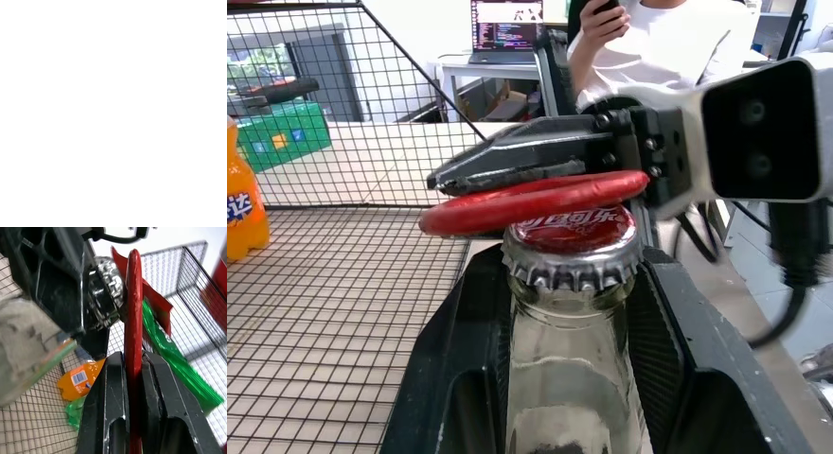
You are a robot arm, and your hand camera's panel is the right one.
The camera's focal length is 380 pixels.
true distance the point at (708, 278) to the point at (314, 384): 30.0 cm
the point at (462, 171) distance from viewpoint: 8.1 cm
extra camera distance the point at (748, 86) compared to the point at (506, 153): 2.6 cm
